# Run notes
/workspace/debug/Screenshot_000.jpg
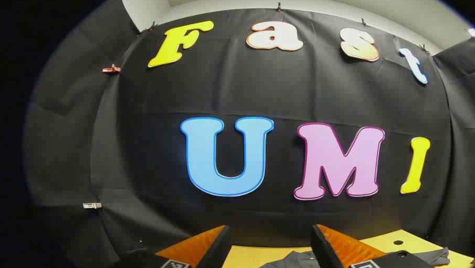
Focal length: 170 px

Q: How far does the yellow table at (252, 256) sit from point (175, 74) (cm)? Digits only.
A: 93.3
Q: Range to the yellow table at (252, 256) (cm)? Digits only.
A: 52.5
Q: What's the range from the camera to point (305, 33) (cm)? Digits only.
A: 58.2
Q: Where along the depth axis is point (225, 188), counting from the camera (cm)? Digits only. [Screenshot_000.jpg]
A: 57.2
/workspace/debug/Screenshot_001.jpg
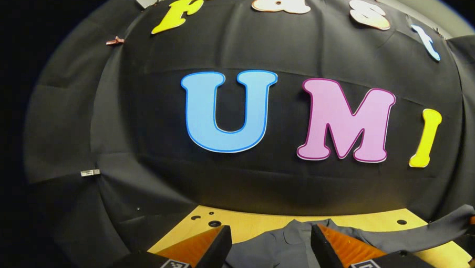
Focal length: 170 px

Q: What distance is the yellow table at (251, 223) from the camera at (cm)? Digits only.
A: 59.0
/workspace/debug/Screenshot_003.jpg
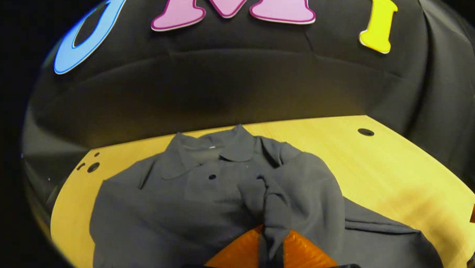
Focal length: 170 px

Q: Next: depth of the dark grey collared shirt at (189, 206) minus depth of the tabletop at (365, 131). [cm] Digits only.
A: -17.8
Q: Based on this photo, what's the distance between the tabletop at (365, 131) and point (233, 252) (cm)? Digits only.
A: 51.5
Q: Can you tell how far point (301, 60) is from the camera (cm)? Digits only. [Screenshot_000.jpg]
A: 57.8
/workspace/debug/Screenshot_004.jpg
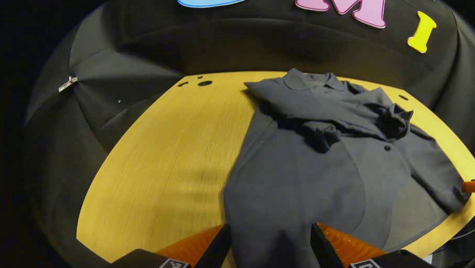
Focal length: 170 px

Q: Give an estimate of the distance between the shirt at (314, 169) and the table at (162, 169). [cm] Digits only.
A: 24.3
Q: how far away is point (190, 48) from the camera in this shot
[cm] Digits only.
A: 55.9
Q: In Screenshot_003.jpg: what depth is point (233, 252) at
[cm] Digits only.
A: 8.5
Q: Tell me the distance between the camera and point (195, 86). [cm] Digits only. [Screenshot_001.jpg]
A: 57.3
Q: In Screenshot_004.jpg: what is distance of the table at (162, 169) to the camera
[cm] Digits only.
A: 26.1
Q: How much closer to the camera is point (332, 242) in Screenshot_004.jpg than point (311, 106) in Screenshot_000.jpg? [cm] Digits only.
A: 47.0
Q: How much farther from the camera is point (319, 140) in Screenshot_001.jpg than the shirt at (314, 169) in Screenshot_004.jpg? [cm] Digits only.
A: 29.1
